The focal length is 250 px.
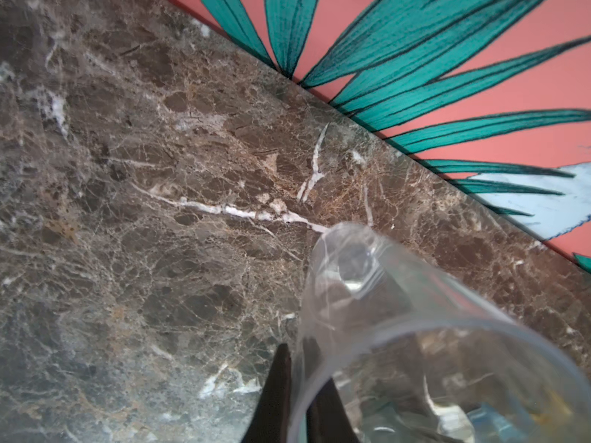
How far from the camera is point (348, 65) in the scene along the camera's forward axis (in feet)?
0.62

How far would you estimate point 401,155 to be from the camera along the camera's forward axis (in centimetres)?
23.9

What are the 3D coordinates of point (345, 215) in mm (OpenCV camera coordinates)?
(44, -5, 220)

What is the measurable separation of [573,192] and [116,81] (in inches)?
15.01

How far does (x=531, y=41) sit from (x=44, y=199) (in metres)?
0.31

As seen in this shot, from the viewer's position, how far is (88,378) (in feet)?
0.56

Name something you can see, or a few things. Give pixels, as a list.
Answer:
- clear glass (390, 307)

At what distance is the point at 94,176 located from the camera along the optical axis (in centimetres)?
17.9

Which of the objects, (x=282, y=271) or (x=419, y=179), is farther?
(x=419, y=179)

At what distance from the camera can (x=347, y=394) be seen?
0.21 meters

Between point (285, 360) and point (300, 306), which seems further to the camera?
point (300, 306)

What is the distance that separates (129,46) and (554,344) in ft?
1.56

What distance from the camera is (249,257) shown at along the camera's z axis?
199 mm

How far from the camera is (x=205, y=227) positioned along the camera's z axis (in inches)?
7.61

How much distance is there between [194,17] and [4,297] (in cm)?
23.4

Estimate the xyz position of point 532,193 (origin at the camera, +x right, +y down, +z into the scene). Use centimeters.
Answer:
(22.0, -2.5, 22.9)

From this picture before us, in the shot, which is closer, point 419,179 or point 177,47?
point 177,47

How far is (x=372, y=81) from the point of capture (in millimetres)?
194
